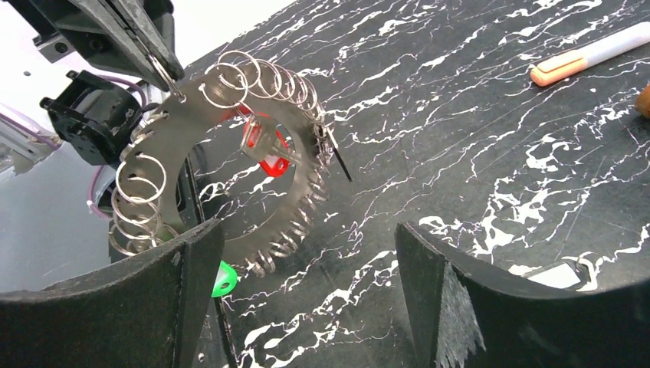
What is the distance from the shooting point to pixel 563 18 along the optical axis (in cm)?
38.6

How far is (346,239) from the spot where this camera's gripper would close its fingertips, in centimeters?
17.0

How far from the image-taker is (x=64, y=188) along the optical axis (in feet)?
1.809

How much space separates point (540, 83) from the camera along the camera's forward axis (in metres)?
0.335

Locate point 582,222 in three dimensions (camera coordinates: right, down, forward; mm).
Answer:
(198, 27, 253)

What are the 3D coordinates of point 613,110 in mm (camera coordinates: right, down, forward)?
(261, -70, 298)

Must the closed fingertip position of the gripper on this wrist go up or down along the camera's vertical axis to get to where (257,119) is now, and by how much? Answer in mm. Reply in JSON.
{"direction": "up", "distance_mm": 54}

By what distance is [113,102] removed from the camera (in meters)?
0.382

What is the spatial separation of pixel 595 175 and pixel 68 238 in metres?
0.624

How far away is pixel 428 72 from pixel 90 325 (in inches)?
16.68

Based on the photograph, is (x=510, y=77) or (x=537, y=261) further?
(x=510, y=77)

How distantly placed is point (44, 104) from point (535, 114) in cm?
51.2

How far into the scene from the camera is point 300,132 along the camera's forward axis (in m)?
0.200

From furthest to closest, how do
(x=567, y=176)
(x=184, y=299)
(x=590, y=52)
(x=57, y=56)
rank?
(x=590, y=52)
(x=567, y=176)
(x=57, y=56)
(x=184, y=299)

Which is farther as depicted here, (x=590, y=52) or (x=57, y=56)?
(x=590, y=52)

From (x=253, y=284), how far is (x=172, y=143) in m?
0.192

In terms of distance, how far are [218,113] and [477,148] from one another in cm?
25.5

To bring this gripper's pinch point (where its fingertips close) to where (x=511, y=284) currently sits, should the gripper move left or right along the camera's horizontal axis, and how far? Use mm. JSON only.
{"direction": "right", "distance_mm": 48}

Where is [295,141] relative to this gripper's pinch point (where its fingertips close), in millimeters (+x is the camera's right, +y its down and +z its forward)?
(-10, -45, 52)

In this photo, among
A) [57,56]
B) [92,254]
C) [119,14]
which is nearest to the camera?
[119,14]

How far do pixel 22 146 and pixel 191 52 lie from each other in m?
0.376

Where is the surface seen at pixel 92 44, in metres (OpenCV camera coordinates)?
(-0.129, -0.079, 0.182)

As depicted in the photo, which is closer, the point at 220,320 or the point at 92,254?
the point at 220,320

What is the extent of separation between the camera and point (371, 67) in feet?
1.493

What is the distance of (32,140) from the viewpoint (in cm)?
64.5

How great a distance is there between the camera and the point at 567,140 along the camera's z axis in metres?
0.296

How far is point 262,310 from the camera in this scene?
301mm
